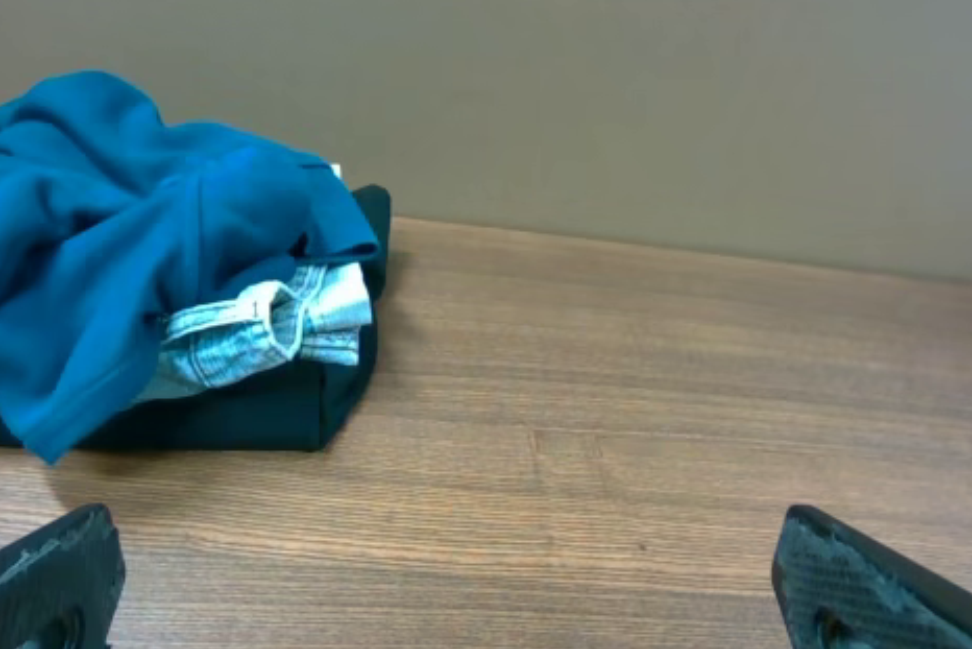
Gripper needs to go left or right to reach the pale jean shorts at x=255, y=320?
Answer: Left.
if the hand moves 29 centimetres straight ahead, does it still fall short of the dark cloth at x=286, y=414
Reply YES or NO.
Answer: NO.
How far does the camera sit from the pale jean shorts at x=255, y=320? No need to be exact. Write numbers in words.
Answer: Thirty centimetres.
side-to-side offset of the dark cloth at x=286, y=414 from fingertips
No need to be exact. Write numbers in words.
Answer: Left eight centimetres.
